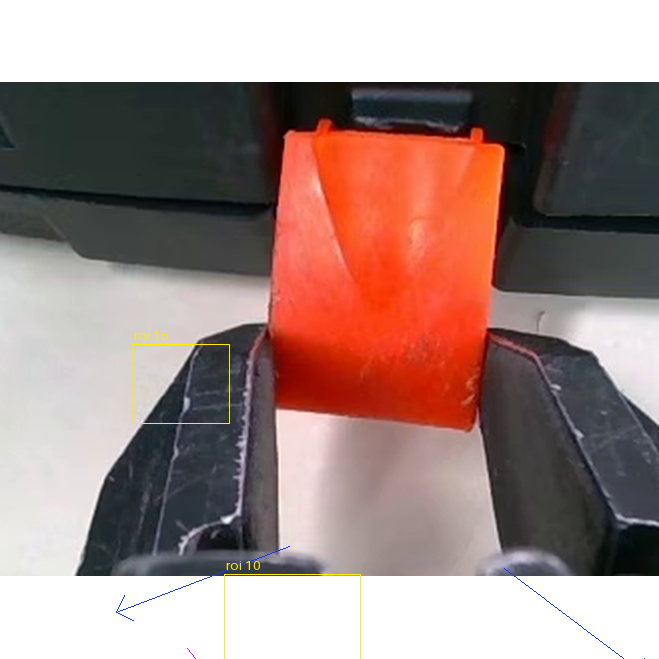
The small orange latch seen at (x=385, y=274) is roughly 3 cm across.
